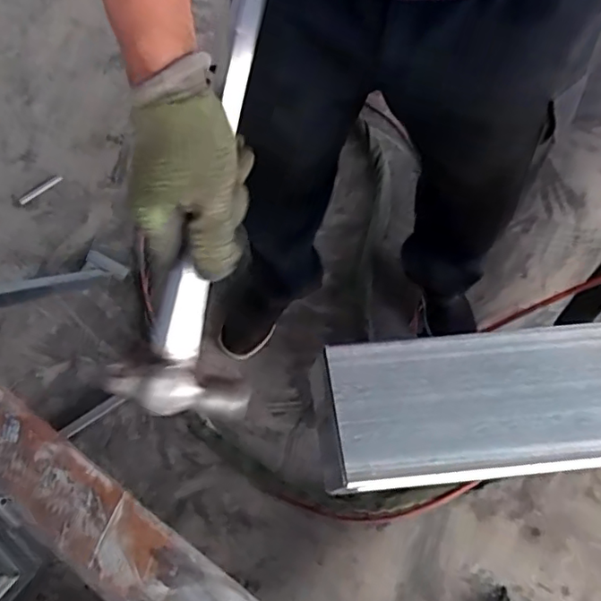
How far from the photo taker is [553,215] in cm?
150.6

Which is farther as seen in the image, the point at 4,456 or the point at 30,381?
the point at 30,381

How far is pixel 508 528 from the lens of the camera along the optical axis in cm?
124.6

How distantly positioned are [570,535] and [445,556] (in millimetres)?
248

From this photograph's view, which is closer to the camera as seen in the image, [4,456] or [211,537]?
[4,456]

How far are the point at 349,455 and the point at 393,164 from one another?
1189 millimetres

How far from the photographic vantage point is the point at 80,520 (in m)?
0.52

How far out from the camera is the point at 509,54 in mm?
615

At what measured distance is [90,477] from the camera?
54.0 cm

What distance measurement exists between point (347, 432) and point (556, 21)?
1.479 ft

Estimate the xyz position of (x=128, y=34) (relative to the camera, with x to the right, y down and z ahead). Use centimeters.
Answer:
(-11.1, -17.2, 34.2)

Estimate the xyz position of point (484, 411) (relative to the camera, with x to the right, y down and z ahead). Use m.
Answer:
(0.131, 0.079, 0.446)

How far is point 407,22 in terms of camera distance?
1.862 ft

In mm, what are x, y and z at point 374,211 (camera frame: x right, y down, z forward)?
(179, -223, 1427)

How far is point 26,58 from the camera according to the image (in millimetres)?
1456

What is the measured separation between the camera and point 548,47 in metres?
0.60

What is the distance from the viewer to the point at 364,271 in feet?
4.49

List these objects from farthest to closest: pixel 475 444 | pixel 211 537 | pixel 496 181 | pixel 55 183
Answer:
pixel 55 183 > pixel 211 537 > pixel 496 181 > pixel 475 444

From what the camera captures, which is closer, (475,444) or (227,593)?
(475,444)

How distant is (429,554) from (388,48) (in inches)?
39.18

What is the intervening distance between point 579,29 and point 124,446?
103.1 cm

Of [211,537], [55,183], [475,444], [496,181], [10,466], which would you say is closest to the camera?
[475,444]

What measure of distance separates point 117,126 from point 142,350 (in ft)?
1.99
